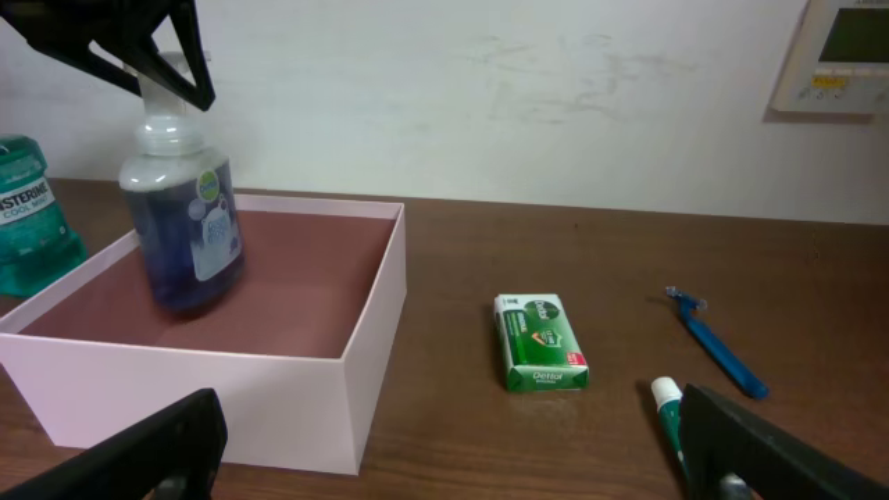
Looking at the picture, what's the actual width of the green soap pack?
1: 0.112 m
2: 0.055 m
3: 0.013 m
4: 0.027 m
2
